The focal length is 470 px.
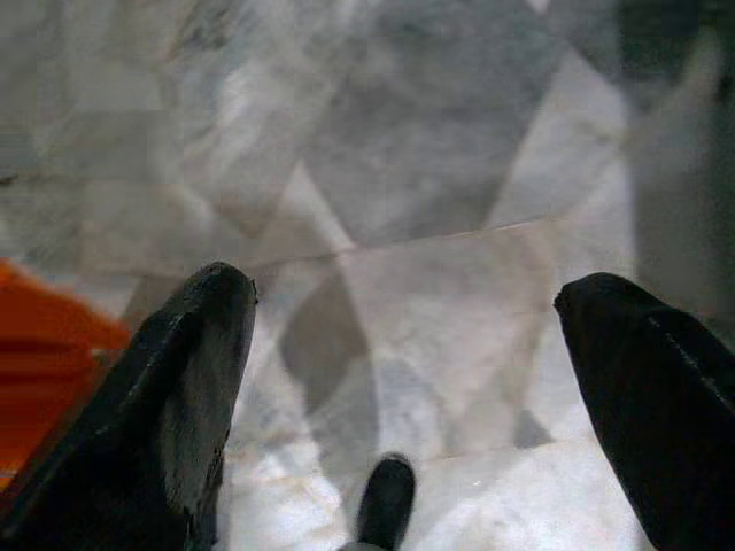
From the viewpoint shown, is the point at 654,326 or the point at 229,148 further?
the point at 229,148

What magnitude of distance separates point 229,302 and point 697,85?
3.138ft

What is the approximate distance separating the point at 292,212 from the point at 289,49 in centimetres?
29.1

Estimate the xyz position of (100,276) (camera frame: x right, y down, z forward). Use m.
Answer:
(-0.453, 0.008, 0.786)

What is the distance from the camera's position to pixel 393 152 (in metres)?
0.71

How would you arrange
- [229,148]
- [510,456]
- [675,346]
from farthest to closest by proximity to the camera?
1. [229,148]
2. [510,456]
3. [675,346]

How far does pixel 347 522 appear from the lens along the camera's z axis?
628mm

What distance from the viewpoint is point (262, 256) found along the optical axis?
714 mm

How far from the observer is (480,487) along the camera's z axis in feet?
2.04

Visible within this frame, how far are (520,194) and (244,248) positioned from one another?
427mm

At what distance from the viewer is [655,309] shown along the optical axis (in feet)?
0.24

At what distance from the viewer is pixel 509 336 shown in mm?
651

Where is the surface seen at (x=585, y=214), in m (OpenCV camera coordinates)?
(0.317, -0.084, 0.675)

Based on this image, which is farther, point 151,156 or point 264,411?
point 151,156

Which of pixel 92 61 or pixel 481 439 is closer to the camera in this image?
pixel 481 439

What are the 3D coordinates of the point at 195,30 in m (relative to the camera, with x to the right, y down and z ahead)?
(-0.302, -0.424, 0.812)

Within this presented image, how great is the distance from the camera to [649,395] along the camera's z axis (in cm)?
7.1

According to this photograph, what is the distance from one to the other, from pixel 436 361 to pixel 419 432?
0.328 feet

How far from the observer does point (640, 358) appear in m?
0.07

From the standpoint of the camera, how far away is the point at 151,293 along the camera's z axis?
2.486 feet

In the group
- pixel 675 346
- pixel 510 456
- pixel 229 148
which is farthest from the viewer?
pixel 229 148

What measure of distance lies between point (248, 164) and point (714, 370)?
758 mm

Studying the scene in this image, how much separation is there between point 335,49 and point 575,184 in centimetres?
44.1
